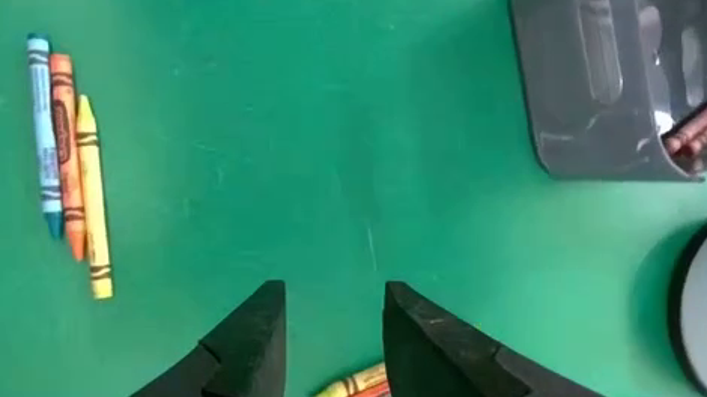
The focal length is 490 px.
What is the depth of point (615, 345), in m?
0.285
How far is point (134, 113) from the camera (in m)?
0.231
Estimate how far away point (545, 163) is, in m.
0.269
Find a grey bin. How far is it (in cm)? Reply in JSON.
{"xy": [667, 18], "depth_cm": 29.3}
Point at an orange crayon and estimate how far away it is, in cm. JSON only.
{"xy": [62, 65], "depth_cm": 21.8}
